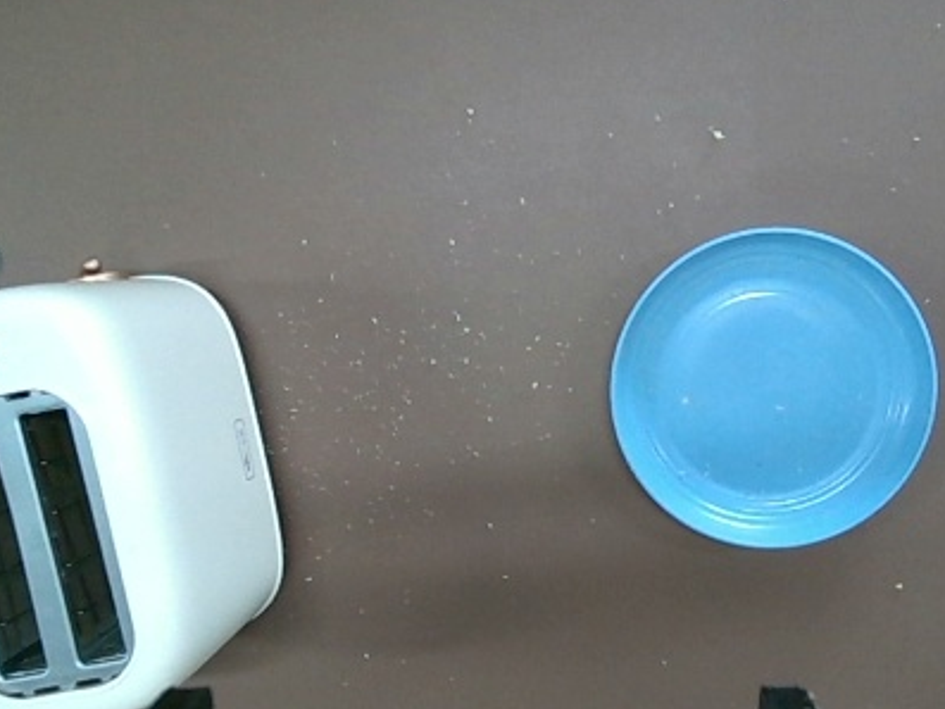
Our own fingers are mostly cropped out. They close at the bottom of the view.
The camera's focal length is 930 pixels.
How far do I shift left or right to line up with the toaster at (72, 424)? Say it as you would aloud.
left: nine inches
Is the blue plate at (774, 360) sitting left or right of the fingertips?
right
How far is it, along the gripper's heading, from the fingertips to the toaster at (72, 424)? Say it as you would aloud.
eleven inches
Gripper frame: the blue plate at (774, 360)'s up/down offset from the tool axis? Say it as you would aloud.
up: one inch
